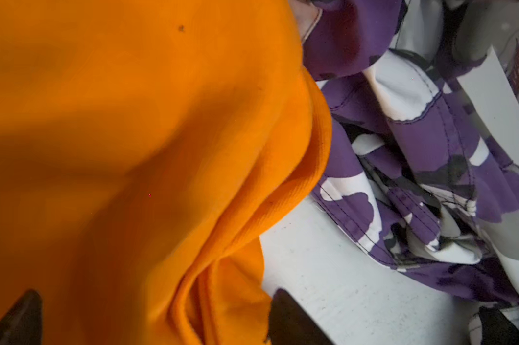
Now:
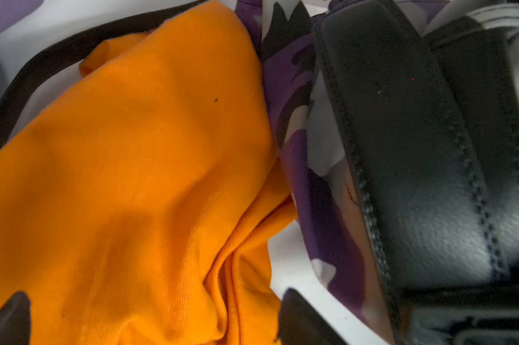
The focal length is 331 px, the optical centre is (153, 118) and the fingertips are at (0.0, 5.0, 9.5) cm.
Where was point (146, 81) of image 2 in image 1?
[38, 7]
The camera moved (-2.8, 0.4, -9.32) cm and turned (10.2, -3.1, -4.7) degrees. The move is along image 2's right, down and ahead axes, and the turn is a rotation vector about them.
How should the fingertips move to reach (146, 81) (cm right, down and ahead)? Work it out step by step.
Match in image 1: (38, 7)
Lens distortion: small
Without the rotation = (38, 7) rotated by (-10.2, 3.1, 4.7) degrees = (69, 63)
Parallax in x = 69 - 146 = -77 px
Pixels from centre = 69 - 153 = -84 px
Depth = (focal length * move right - pixels from centre * move ahead) / parallax = (331 * (-2.8) - (-84) * (-9.32)) / (-77) = (-926.8 - 782.88) / (-77) = -1709.68 / (-77) = 22.2 cm
Right of the camera: about -0.4 cm
Down from the camera: about -2.3 cm
Offset = (right, down, depth) - fingertips = (-0.4, -2.3, 22.2) - (0.0, 5.0, 9.5) = (-0.4, -7.3, 12.7) cm
Between the fingers? no
